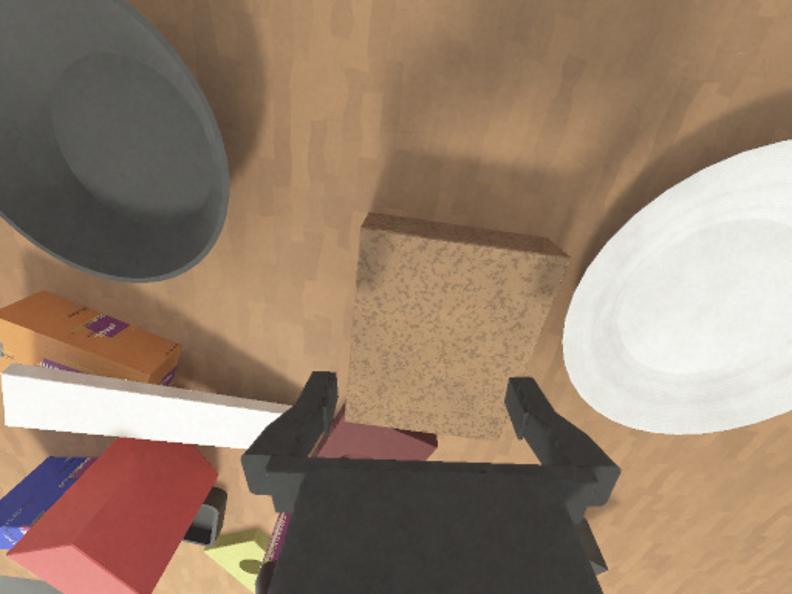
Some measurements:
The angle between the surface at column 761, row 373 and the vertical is 67°.
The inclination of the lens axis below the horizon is 63°.
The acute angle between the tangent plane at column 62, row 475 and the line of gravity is 0°.
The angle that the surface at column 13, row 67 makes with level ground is 54°.
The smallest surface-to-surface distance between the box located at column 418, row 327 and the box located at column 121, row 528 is 163 mm.
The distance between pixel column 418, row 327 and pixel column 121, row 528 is 247 mm.
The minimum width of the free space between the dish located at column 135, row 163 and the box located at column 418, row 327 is 64 mm.
